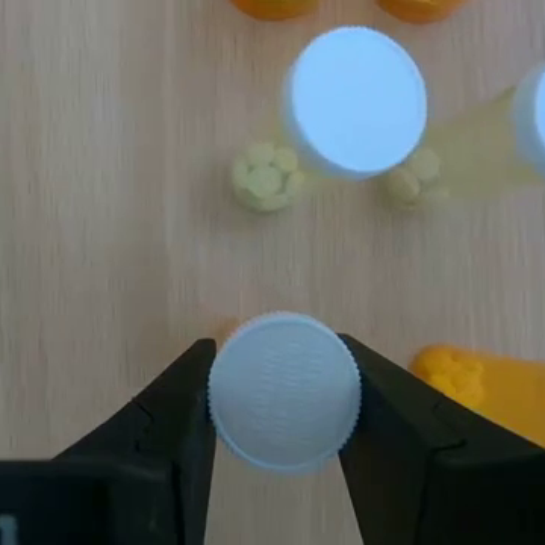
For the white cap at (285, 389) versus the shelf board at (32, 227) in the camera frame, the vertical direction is down.
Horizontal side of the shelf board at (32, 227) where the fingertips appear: right
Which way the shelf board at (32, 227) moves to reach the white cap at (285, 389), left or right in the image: right.
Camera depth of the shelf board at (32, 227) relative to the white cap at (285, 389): farther.
